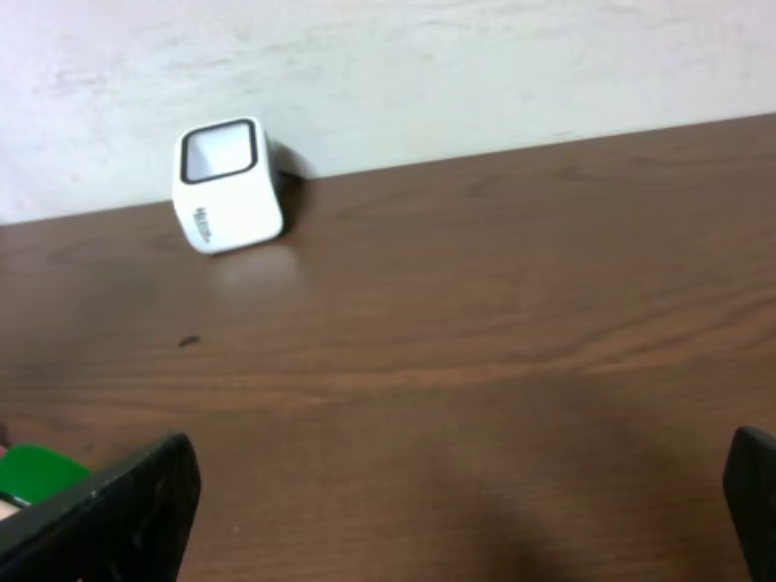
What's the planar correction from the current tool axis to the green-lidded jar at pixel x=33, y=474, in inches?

6.8 left, then 3.4 down

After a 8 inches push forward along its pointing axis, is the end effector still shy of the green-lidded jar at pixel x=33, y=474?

No

